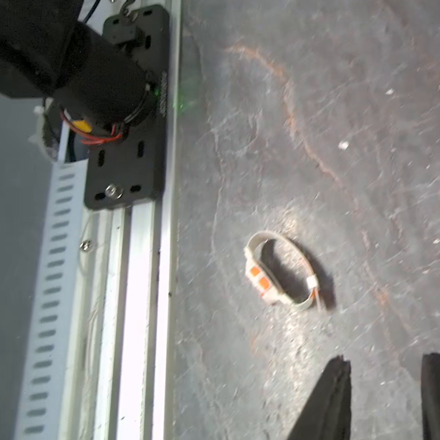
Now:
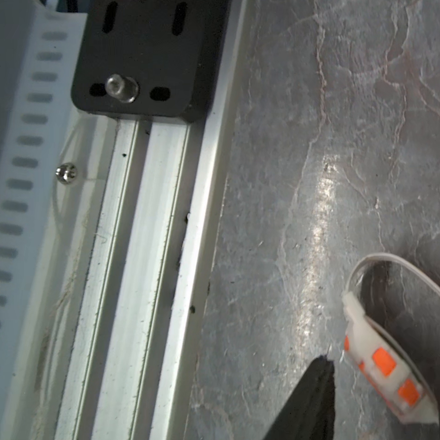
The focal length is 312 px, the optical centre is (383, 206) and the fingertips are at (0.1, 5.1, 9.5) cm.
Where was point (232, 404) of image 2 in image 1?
[198, 333]
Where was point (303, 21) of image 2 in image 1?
[206, 134]
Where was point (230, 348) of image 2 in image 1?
[193, 305]
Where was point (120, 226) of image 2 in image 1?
[121, 267]
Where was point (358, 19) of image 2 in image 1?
[233, 126]
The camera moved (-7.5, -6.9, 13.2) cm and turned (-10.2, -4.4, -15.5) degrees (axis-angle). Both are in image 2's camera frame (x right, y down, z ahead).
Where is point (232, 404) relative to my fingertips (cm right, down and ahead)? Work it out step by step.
Match in image 1: (198, 333)
Lens distortion: small
Without the rotation = (198, 333) rotated by (10.2, 4.4, 15.5) degrees = (218, 223)
Disparity in y = 223 - 404 = -181 px
Pixels from centre = 223 - 206 = 17 px
Depth = (focal length × move down - pixels from centre × move ahead) / disparity = (312 × (-6.9) - 17 × 13.2) / (-181) = (-2152.8 - 224.4) / (-181) = -2377.2 / (-181) = 13.1 cm
Right of the camera ≈ -6.3 cm
Down from the camera ≈ 7.8 cm
Offset = (right, down, depth) - fingertips = (-6.3, 7.8, 13.1) - (0.1, 5.1, 9.5) = (-6.4, 2.7, 3.6) cm
Would the fingertips close on that exact spot? no
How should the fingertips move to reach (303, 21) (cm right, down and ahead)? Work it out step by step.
Match in image 1: (206, 134)
Lens distortion: small, but non-square pixels can throw off triangulation
Estimated depth ≈ 14.6 cm
Right of the camera ≈ -3.7 cm
Down from the camera ≈ -8.1 cm
Offset = (right, down, depth) - fingertips = (-3.7, -8.1, 14.6) - (0.1, 5.1, 9.5) = (-3.8, -13.2, 5.1) cm
Would the fingertips close on that exact spot? no
